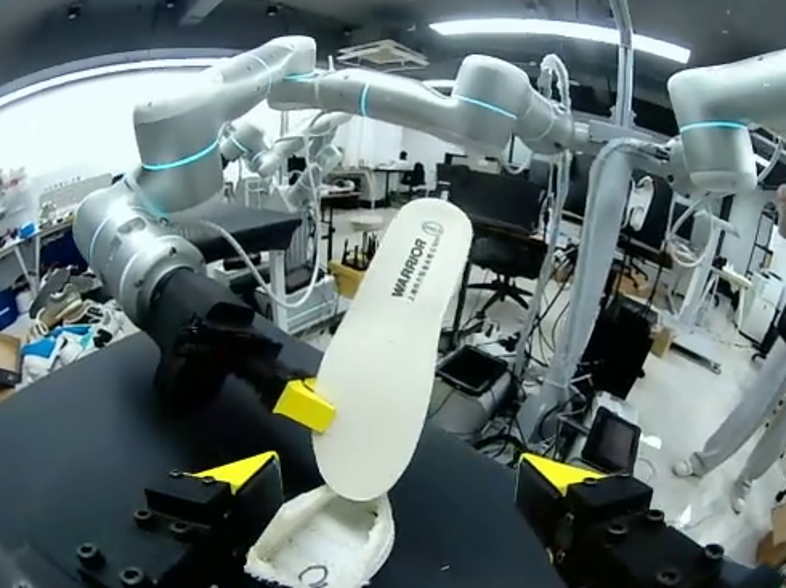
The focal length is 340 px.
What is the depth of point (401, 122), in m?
0.509
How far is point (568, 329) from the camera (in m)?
0.955
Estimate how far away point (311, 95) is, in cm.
49.8
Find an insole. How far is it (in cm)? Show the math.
Position in the image: (377, 364)
Opposite edges: (336, 334), (435, 360)
Size in the image = √((435 - 336)² + (360 - 334)²) = 102 px
Actual size ≈ 7.5 cm
Distance from the camera = focal length × actual size / size in the image = 340 × 7.5 / 102 = 25.0 cm
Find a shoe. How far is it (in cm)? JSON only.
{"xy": [324, 543], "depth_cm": 24.8}
